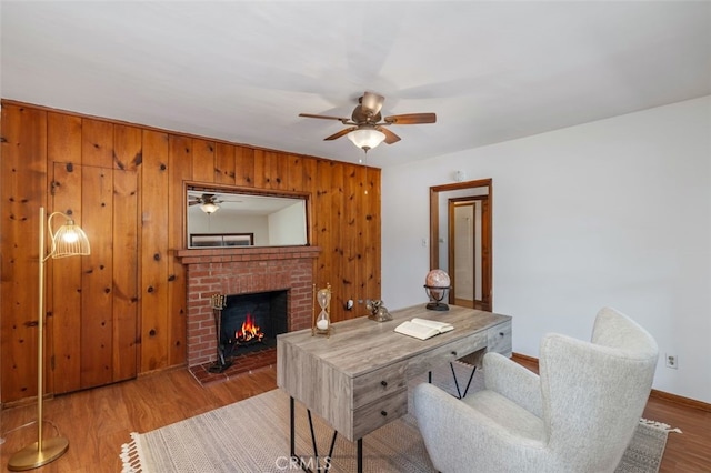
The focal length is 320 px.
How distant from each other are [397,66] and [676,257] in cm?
271

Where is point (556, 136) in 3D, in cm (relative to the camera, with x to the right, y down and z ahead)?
(203, -102, 326)

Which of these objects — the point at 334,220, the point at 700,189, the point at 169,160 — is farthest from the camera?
the point at 334,220

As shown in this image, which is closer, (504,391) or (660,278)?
(504,391)

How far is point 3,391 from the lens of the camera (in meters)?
2.51

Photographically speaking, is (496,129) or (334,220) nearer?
(496,129)

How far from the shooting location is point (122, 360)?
2977mm

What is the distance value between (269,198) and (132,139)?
1.46m

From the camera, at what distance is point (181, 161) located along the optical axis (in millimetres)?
3314

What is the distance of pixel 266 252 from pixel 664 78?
12.3ft

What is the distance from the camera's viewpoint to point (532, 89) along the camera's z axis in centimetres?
236

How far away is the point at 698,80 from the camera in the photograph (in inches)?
88.1

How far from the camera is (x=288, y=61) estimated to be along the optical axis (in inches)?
77.2

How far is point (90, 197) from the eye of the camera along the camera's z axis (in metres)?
2.83

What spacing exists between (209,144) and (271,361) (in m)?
2.44

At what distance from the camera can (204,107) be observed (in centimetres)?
264

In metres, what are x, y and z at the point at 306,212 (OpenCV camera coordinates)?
(-0.66, -0.32, 4.27)

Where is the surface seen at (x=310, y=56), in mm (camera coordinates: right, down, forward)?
(-266, -1066, 1898)

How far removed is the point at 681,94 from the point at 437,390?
2936 millimetres

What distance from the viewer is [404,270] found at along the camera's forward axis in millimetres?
4805

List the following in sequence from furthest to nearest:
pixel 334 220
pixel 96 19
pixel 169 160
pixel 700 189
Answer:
1. pixel 334 220
2. pixel 169 160
3. pixel 700 189
4. pixel 96 19

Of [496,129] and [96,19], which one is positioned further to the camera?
[496,129]

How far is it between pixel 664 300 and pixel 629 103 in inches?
64.6
